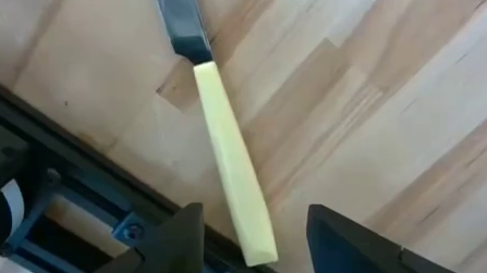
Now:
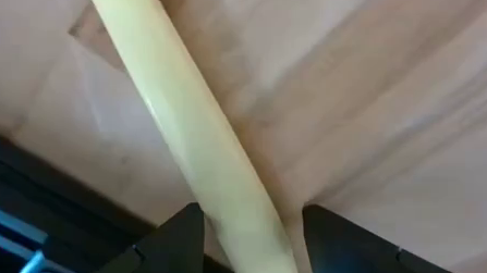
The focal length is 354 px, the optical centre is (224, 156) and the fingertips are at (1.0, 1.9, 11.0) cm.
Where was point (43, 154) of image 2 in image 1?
[122, 161]
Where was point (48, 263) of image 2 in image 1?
[136, 219]
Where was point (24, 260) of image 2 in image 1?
[116, 223]
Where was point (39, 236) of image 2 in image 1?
[125, 205]
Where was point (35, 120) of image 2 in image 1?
[124, 141]
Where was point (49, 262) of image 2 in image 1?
[137, 218]
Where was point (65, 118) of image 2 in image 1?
[142, 137]
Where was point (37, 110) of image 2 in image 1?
[127, 135]
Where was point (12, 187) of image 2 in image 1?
[107, 176]
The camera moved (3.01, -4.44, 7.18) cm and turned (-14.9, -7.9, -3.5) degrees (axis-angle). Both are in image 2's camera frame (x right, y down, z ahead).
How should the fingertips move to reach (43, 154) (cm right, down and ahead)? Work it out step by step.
Match in image 1: (122, 161)
Lens distortion: small
With the camera's turn undone = (122, 161) rotated by (14.9, 7.9, 3.5) degrees = (174, 63)
Parallax in x = 174 - 43 = 131 px
Pixels from centre = 174 - 224 = -50 px
Depth = (focal length * move right - pixels from centre * move ahead) / parallax = (354 * 3.01 - (-50) * 7.18) / 131 = (1065.54 - (-359)) / 131 = 1424.54 / 131 = 10.9 cm
Right of the camera = (x - centre x) * depth / focal length = (43 - 224) * 10.9 / 354 = -5.6 cm
Down from the camera = (y - centre y) * depth / focal length = (154 - 156) * 10.9 / 354 = -0.1 cm
From the fingertips = (right, down, depth) - fingertips = (-5.6, -0.1, 10.9) - (1.0, 1.9, 11.0) = (-6.6, -2.0, -0.1) cm
Would closing now pinch that exact spot? no
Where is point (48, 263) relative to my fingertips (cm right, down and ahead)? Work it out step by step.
Match in image 1: (136, 219)
Lens distortion: small
With the camera's turn undone = (136, 219) rotated by (14.9, 7.9, 3.5) degrees = (187, 122)
Parallax in y = 122 - 263 = -141 px
Pixels from centre = 122 - 156 = -34 px
Depth = (focal length * move down - pixels from centre * move ahead) / parallax = (354 * (-4.44) - (-34) * 7.18) / (-141) = (-1571.76 - (-244.12)) / (-141) = -1327.64 / (-141) = 9.4 cm
Right of the camera = (x - centre x) * depth / focal length = (48 - 224) * 9.4 / 354 = -4.7 cm
Down from the camera = (y - centre y) * depth / focal length = (263 - 156) * 9.4 / 354 = 2.8 cm
From the fingertips = (right, down, depth) - fingertips = (-4.7, 2.8, 9.4) - (1.0, 1.9, 11.0) = (-5.7, 0.9, -1.6) cm
Would closing now pinch that exact spot? no
